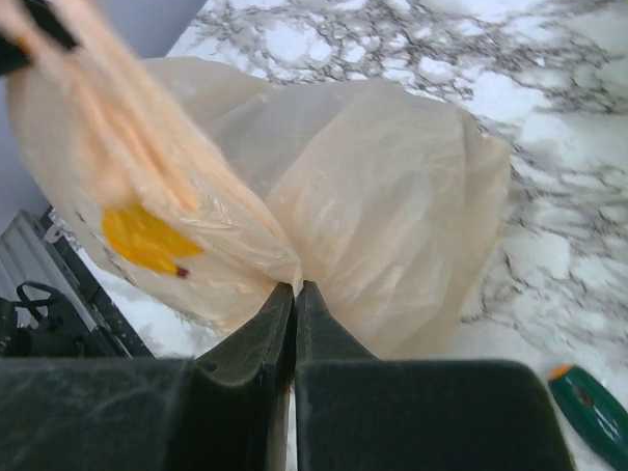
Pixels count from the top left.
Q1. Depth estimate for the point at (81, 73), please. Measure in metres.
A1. 0.184 metres.

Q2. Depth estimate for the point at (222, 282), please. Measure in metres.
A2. 0.156 metres.

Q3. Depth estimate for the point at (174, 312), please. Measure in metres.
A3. 0.398 metres.

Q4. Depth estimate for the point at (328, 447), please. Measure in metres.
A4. 0.030 metres.

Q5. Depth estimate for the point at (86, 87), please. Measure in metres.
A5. 0.182 metres.

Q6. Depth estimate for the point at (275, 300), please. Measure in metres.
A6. 0.123 metres.

